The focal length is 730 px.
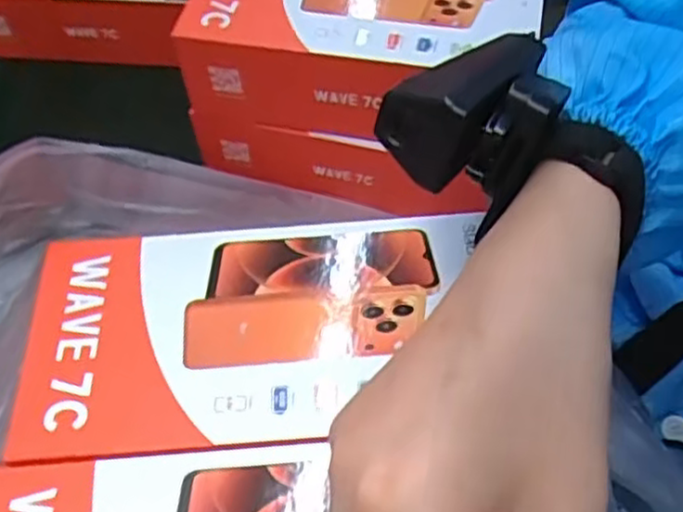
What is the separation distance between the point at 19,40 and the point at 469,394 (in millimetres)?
466

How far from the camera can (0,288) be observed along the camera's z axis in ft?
0.970

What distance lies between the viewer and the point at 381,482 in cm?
17.3

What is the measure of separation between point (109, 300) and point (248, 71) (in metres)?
0.153

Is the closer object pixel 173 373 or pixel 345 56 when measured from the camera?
pixel 173 373

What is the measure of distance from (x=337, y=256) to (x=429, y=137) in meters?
0.077

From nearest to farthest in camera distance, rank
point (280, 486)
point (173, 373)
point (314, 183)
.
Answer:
point (280, 486) → point (173, 373) → point (314, 183)

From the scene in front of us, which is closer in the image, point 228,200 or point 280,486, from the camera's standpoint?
point 280,486

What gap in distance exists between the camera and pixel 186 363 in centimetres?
26.6

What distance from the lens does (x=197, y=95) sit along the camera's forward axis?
1.317 ft

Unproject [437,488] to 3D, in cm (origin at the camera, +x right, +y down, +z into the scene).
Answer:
(2.3, 5.5, 17.0)

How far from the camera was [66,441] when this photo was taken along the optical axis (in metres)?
0.253

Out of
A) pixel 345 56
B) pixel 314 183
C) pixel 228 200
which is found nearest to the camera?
pixel 228 200

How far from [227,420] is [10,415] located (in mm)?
78

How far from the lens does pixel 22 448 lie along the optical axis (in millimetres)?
253

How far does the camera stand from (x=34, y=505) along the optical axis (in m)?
0.240

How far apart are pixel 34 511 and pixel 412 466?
13.9 cm

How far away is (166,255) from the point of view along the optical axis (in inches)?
11.57

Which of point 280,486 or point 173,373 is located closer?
point 280,486

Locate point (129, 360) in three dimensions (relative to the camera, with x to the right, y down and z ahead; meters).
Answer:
(-0.077, 0.038, 0.268)

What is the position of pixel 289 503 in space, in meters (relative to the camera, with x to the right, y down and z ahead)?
(-0.017, 0.080, 0.236)

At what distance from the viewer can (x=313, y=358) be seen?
265mm

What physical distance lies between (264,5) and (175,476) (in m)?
0.246
